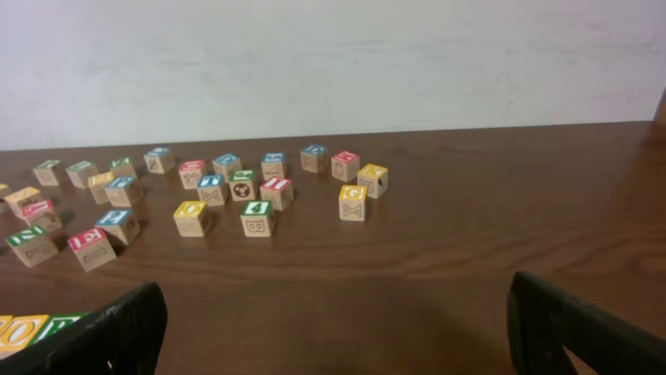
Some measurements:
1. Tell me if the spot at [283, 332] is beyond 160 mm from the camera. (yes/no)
Yes
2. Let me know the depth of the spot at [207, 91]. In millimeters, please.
Maybe 586 mm.
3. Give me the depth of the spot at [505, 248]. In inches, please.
It's roughly 13.5 in from the lens.
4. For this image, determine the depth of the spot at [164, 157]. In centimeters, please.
That's 52.4 cm.
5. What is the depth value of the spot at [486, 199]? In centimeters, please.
It's 41.7 cm away.
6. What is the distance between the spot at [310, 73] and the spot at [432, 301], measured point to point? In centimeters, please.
The distance is about 41.8 cm.
